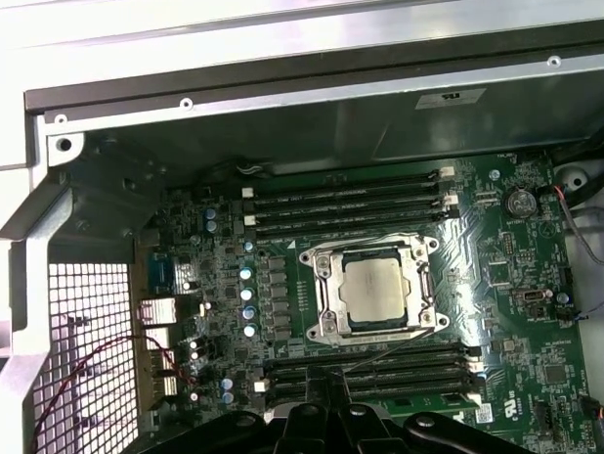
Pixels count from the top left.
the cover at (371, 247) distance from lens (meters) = 0.282
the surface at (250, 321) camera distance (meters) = 0.284
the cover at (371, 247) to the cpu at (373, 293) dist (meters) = 0.033
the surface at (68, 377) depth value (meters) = 0.176
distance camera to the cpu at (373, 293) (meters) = 0.275
